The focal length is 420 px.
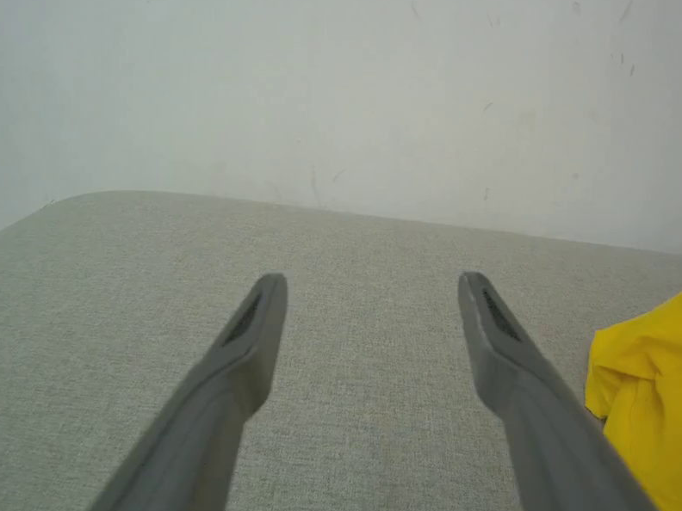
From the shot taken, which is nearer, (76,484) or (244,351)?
(244,351)

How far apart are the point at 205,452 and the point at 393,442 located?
0.187 metres

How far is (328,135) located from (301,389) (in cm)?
42.8

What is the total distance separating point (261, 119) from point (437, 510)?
1.759 ft

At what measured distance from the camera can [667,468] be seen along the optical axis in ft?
0.616

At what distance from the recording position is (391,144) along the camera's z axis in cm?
60.0

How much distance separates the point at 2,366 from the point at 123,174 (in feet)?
1.554

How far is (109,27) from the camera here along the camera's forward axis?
0.572m

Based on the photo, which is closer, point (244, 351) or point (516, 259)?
point (244, 351)

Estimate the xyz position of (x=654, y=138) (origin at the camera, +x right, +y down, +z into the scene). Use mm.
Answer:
(436, -163, 539)

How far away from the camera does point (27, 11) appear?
57.6 centimetres

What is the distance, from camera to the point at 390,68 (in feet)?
1.791

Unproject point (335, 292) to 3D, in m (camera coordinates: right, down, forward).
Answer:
(-0.005, 0.029, 0.338)

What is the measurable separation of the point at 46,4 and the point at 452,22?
0.533 meters

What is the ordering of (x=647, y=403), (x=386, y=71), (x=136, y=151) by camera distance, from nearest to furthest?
(x=647, y=403), (x=386, y=71), (x=136, y=151)

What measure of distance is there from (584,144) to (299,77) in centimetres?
40.8

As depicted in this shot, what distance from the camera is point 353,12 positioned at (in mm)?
518

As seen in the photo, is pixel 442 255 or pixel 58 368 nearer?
pixel 58 368

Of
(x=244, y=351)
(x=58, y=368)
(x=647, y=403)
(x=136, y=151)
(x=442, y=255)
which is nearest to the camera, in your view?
(x=244, y=351)

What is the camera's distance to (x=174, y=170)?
672mm

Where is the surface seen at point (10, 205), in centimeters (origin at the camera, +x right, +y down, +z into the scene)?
(-54.6, -8.4, 74.5)

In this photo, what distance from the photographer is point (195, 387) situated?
0.242ft

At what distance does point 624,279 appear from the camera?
0.387 m
